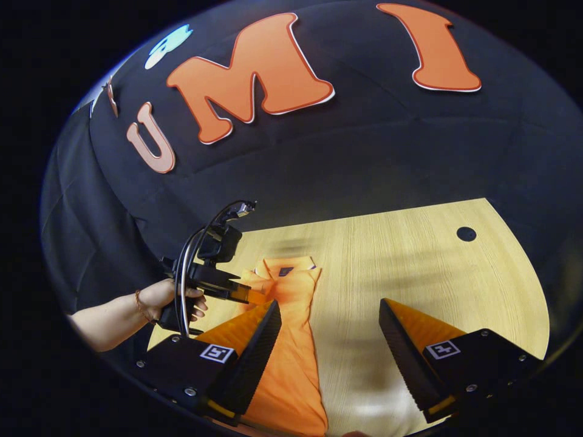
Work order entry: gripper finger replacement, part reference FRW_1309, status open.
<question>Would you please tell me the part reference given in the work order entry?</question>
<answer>The part reference is FRW_1309.</answer>
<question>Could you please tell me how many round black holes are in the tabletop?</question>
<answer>There is one round black hole in the tabletop.</answer>
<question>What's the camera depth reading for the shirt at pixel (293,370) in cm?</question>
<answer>~26.6 centimeters</answer>
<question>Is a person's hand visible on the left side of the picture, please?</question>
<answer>Yes, a person's hand is visible on the left side.</answer>
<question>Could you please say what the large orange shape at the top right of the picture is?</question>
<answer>It is a large orange letter I on the dark backdrop.</answer>
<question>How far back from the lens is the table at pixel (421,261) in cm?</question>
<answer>~35.7 centimeters</answer>
